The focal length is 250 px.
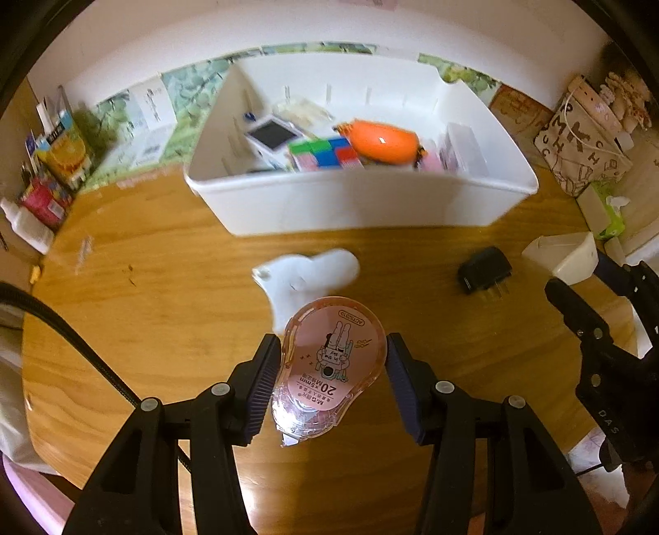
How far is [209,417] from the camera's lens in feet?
0.200

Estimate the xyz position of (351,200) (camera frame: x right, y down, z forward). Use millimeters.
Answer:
(16, -56, 185)

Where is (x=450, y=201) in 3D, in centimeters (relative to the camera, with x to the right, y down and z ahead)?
(10.3, -6.3, 19.4)

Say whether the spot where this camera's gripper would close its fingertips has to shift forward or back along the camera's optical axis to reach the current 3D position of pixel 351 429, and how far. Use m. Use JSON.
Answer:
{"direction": "forward", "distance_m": 0.042}

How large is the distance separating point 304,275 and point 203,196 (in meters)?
0.097

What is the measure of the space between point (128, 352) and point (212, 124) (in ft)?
0.751

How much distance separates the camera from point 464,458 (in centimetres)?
4.5

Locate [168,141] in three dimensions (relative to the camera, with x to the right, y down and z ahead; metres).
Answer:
(-0.239, -0.198, 0.279)

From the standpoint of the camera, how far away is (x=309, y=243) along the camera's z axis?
8.99 inches

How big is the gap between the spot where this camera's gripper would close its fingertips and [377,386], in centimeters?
8.7

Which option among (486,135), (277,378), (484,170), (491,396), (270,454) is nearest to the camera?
(277,378)

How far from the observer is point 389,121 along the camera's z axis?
0.307 meters

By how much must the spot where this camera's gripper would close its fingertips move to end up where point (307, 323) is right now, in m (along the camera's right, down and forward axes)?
(-0.010, -0.013, -0.021)

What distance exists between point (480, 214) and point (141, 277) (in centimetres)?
34.9

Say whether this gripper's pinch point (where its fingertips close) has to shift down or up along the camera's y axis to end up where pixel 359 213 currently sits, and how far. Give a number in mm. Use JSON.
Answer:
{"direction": "up", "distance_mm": 86}

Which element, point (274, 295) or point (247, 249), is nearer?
point (274, 295)

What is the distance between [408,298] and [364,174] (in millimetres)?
115

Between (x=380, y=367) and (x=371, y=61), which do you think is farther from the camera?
(x=371, y=61)

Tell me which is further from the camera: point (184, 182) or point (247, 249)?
point (184, 182)

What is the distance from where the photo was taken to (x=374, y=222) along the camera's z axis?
0.223 meters

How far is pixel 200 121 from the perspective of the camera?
0.294 metres

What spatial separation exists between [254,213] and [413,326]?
0.160 metres

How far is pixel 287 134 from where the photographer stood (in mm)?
245

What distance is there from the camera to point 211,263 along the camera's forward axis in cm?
21.6

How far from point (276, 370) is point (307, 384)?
1.5 centimetres

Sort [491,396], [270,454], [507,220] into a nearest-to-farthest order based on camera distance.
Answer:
[270,454] < [491,396] < [507,220]

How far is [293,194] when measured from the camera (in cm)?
16.9
